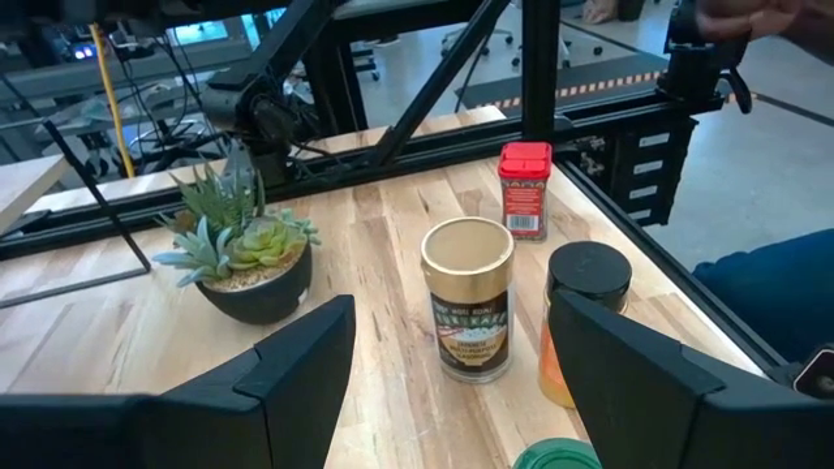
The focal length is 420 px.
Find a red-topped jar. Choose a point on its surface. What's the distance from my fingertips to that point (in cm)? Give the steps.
Where the fingertips would meet: at (459, 312), depth ≈ 11.0 cm
Red-topped jar: at (525, 163), depth ≈ 39.6 cm
Forward = object depth - fingertip depth = 39.6 - 11.0 = 28.6 cm
Right of the fingertips ≈ 8.9 cm
Down from the fingertips ≈ -9.0 cm
Total distance = √(forward² + right² + down²) = √(28.6² + 8.9² + (-9.0)²) = 31.3 cm
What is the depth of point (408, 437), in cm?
28.6
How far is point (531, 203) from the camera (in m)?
0.40
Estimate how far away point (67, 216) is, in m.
0.57
